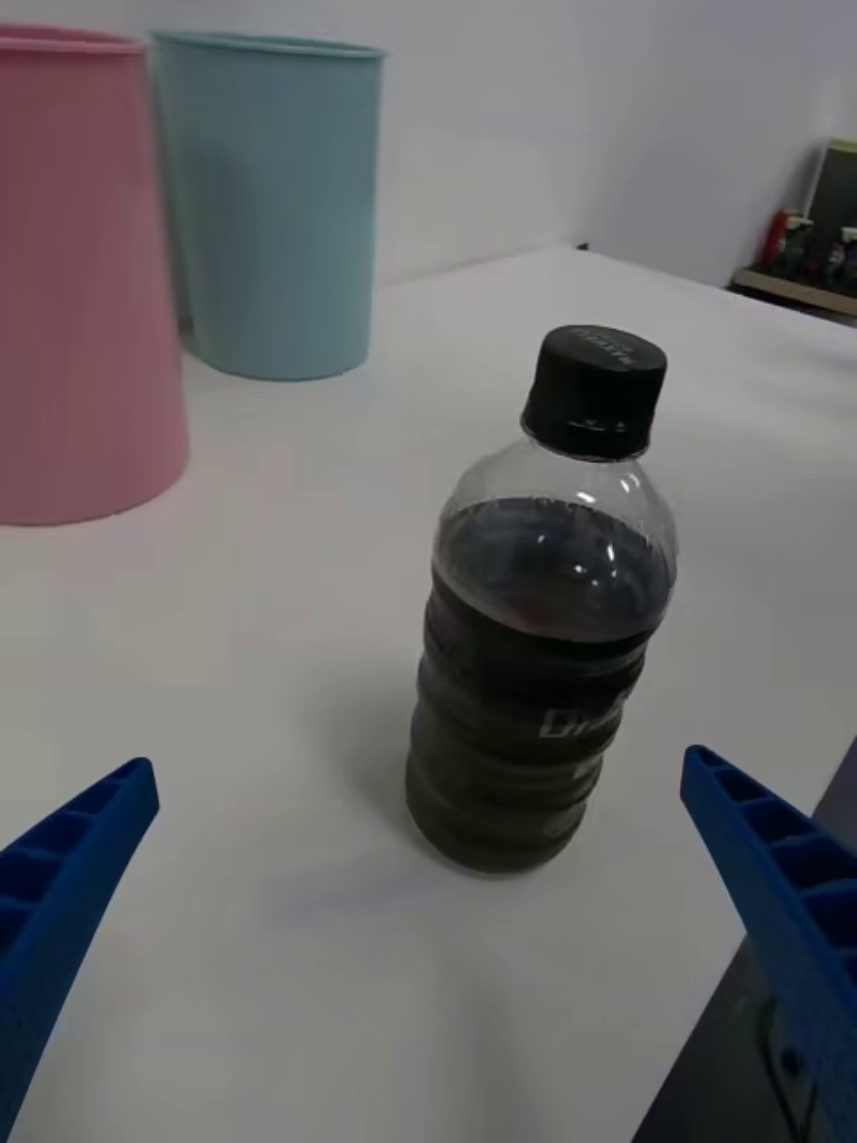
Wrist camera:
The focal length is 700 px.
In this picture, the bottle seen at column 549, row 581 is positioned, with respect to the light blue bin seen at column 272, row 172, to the right.
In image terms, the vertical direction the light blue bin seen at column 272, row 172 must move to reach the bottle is down.
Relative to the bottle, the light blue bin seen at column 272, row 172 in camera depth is farther.
